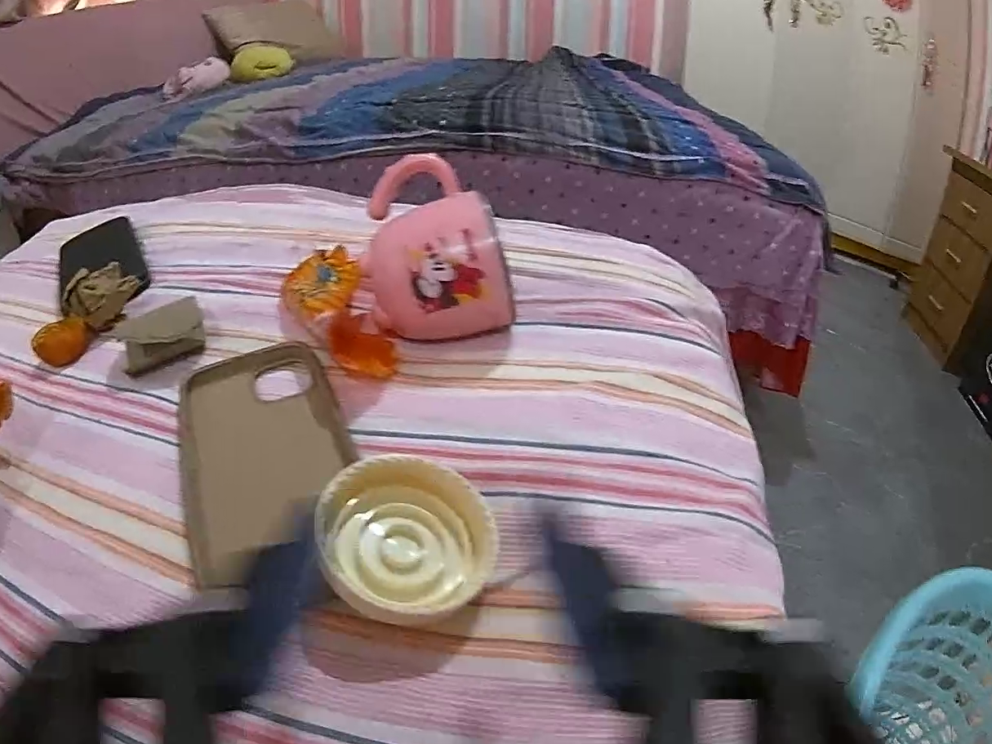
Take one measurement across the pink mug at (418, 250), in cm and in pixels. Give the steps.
Actual size ≈ 7.2 cm
Edge pixels: (361, 266), (495, 230)
Size in the image = √((495 − 361)² + (266 − 230)²) = 139 px
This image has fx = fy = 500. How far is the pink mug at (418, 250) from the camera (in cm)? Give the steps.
Depth = focal length × actual size / size in the image = 500 × 7.2 / 139 = 25.9 cm
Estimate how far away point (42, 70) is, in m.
1.140
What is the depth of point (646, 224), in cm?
73.7
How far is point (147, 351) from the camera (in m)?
0.261
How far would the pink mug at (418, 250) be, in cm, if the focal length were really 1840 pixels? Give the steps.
Depth = focal length × actual size / size in the image = 1840 × 7.2 / 139 = 95.3 cm
